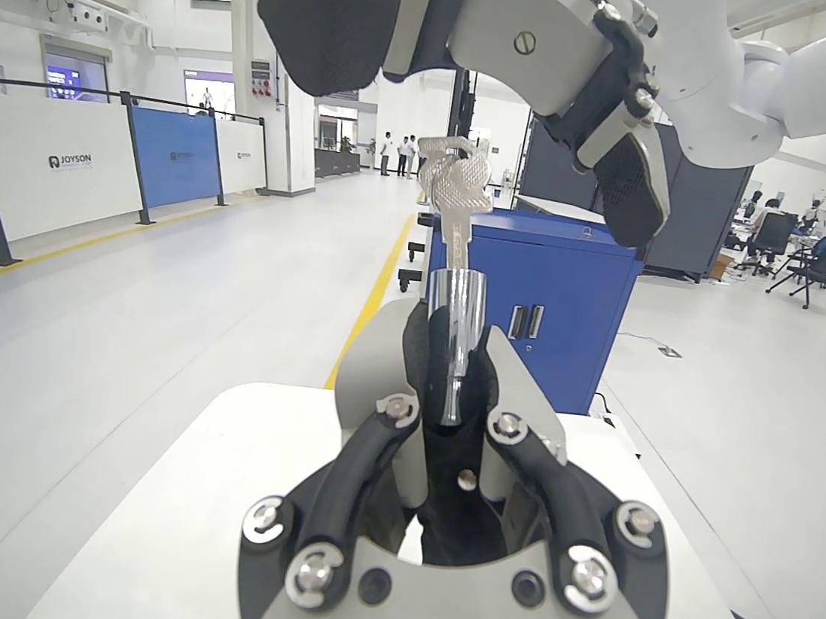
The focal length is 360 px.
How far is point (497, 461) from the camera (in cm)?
8.3
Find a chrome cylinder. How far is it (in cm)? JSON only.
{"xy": [455, 290], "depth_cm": 11.6}
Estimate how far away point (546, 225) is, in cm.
113.7
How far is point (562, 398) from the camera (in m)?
1.27
